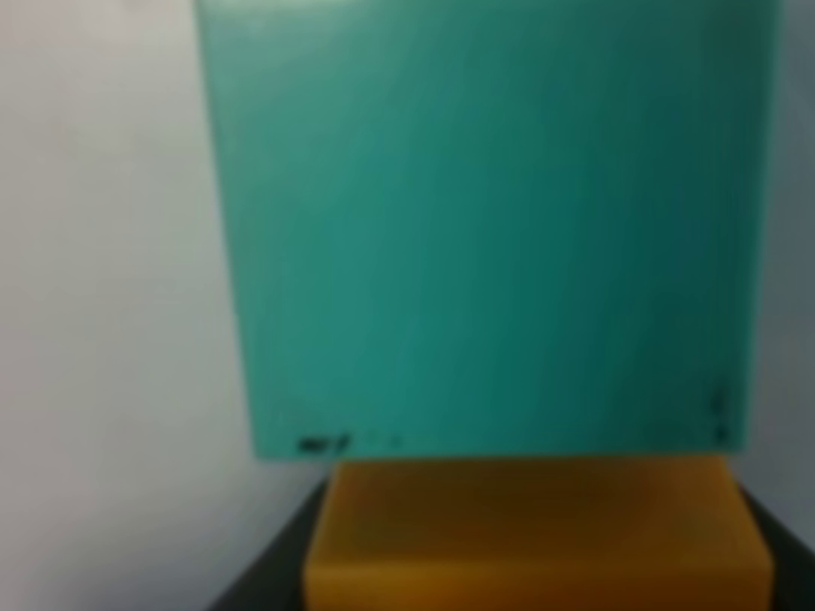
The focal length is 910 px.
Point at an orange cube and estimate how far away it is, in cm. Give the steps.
Position in the image: (537, 553)
Endpoints: (309, 552), (767, 552)
Size in the image = 767 - 309 = 458 px
Physical size ≈ 4.8 cm
Depth = focal length * physical size / size in the image = 910 * 4.8 / 458 = 9.5 cm
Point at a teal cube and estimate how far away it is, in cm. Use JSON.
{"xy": [487, 202], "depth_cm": 7.8}
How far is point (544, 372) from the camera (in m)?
0.083
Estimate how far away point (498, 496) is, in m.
0.099
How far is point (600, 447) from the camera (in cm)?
8.7
